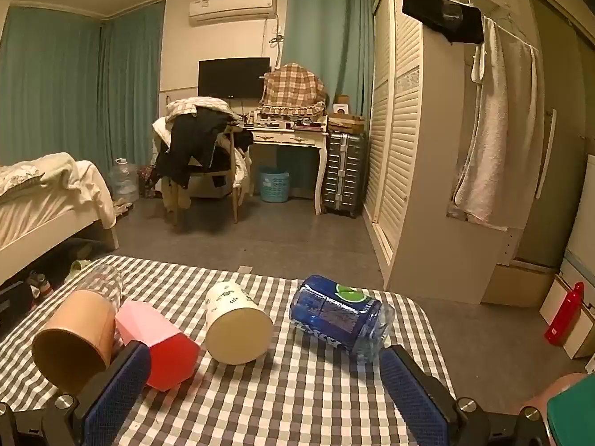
**Question:** Grasp planning: width of the blue bottle?
**Answer:** 6.6 cm

**Question:** What's the 3D distance the blue bottle at column 342, row 316 to the brown paper cup at column 72, row 346?
**Answer:** 30.4 cm

